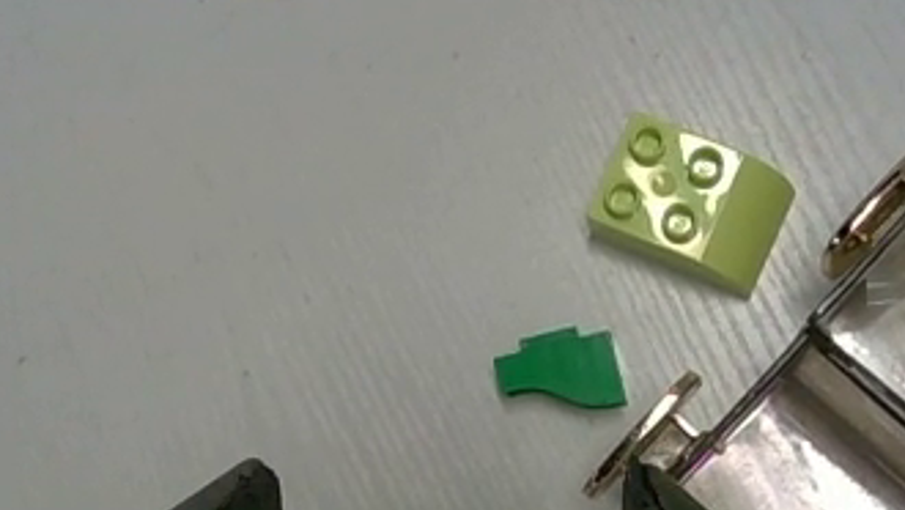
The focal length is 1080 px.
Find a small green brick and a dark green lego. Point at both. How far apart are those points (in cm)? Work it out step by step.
Small green brick: pixel (692, 204), depth ≈ 27.9 cm
Dark green lego: pixel (563, 366), depth ≈ 28.3 cm
Difference in the image plane ≈ 5.3 cm
Depth difference = 28.3 - 27.9 = 0.4 cm
Distance = √(difference in the image plane² + depth difference²) = √(5.3² + 0.4²) = 5.3 cm
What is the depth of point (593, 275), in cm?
30.0
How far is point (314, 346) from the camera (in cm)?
31.0
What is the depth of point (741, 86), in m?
0.300
